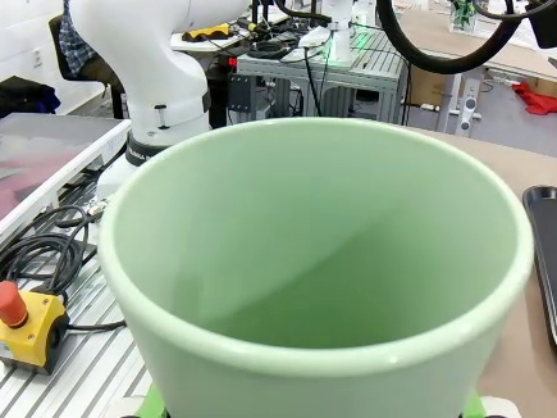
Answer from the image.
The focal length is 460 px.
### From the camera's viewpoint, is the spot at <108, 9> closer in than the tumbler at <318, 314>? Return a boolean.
false

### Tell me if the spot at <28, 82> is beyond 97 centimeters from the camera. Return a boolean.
true

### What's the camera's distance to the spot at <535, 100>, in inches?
I'd say 143.8 inches.

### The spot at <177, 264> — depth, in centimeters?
Roughly 11.1 centimeters from the viewpoint.

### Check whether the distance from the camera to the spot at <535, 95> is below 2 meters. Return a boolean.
false

